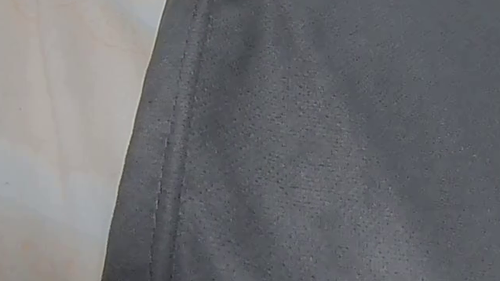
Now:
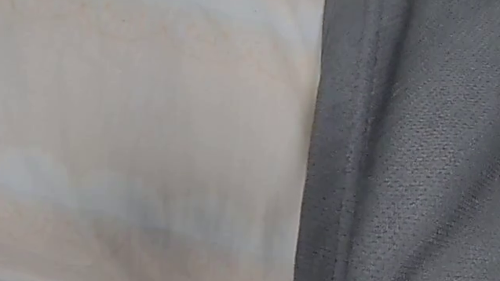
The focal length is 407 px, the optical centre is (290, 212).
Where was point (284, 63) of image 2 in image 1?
[37, 267]
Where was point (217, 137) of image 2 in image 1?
out of view
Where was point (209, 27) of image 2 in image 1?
out of view
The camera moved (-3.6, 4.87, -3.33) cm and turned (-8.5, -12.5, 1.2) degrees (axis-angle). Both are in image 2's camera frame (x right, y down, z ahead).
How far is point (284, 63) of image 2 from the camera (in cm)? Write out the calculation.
Match in image 1: (37, 267)
Lens distortion: too large to triangulate
Depth by eye ≈ 12.8 cm
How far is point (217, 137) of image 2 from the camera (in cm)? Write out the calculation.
Match in image 1: out of view, so can't triangulate
Depth by eye ≈ 11.9 cm
